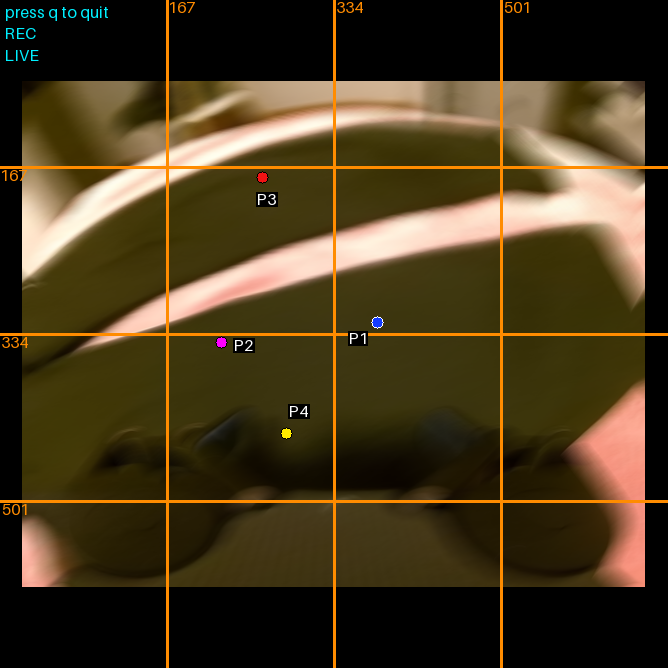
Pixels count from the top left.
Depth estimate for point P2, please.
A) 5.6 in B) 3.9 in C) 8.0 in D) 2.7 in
C)
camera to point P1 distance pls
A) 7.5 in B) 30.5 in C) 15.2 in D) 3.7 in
A)
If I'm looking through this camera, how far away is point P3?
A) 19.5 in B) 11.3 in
B)
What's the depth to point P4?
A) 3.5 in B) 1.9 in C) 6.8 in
C)
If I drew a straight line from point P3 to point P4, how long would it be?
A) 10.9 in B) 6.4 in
A)
